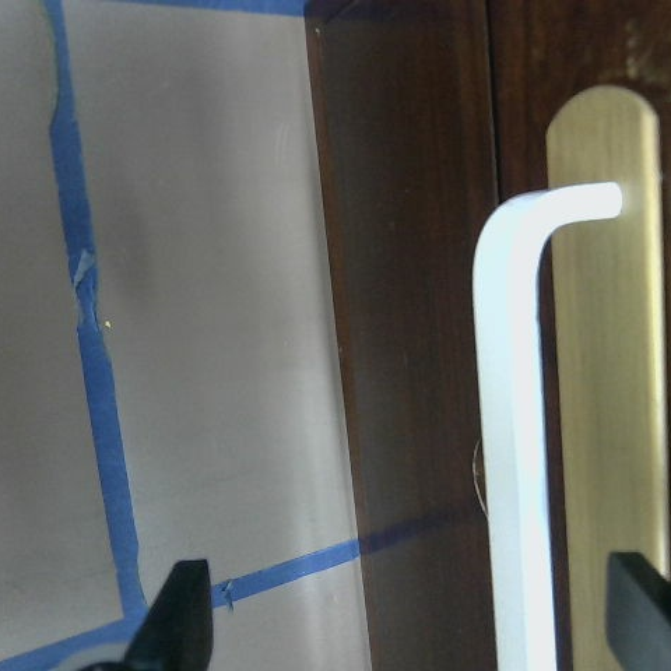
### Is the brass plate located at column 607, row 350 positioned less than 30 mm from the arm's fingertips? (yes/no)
No.

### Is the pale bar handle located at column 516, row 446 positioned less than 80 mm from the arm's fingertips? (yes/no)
Yes.

